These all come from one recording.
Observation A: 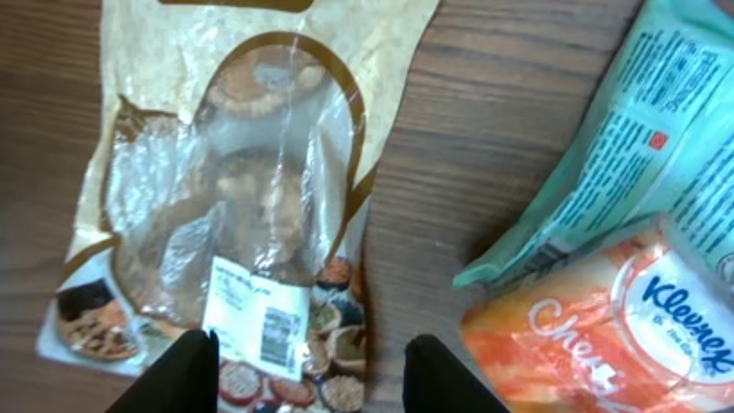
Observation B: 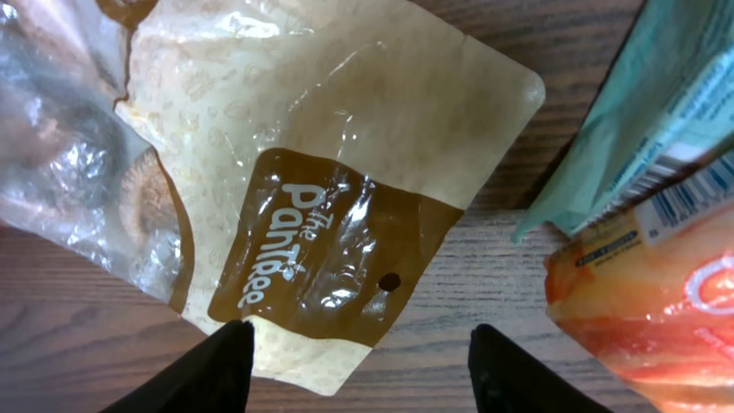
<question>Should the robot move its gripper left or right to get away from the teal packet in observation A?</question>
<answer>left</answer>
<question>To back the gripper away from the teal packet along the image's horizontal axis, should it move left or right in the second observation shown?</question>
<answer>left</answer>
